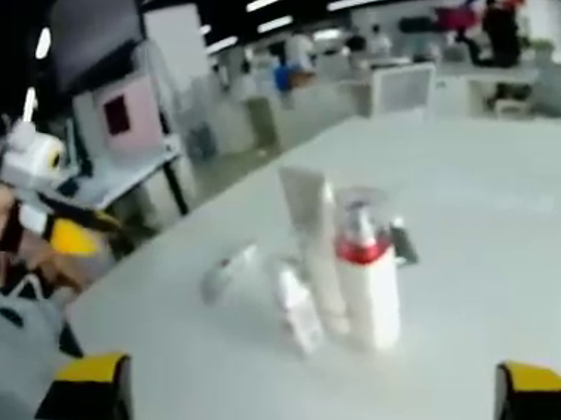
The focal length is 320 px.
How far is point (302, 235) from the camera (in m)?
0.282
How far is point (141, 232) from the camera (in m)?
1.970
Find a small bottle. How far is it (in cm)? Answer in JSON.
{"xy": [366, 263], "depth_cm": 23.9}
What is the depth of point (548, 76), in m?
1.518
